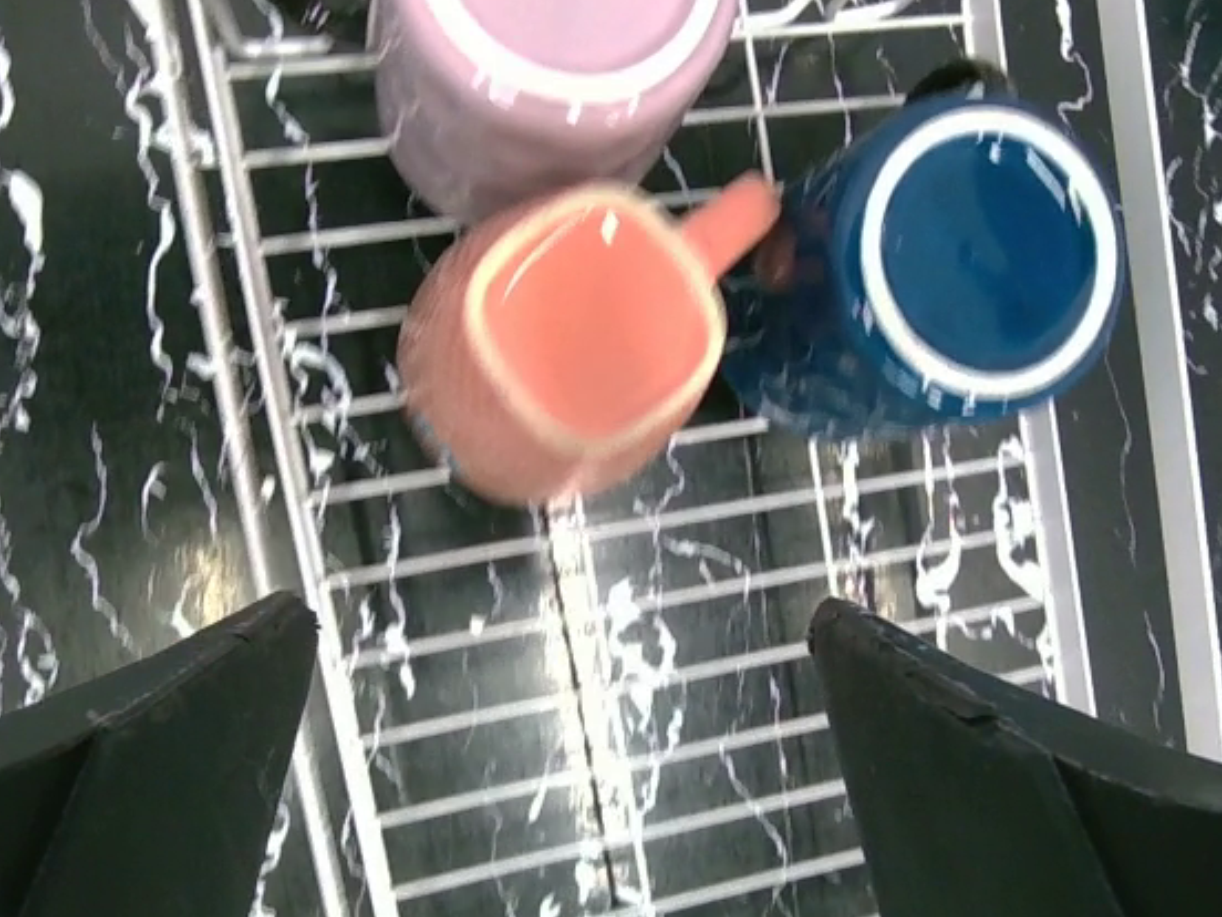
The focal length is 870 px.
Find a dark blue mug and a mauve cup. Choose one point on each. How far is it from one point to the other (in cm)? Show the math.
Dark blue mug: pixel (933, 284), depth ≈ 21.1 cm
Mauve cup: pixel (527, 80), depth ≈ 18.8 cm
Offset across the image ≈ 10.5 cm
Depth offset = 21.1 − 18.8 = 2.3 cm
Distance = √(offset across the image² + depth offset²) = √(10.5² + 2.3²) = 10.7 cm
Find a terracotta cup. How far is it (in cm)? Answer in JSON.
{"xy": [563, 335], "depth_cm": 17.5}
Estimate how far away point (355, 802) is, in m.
0.31
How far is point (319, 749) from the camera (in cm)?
31.5
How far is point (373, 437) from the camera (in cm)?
31.3
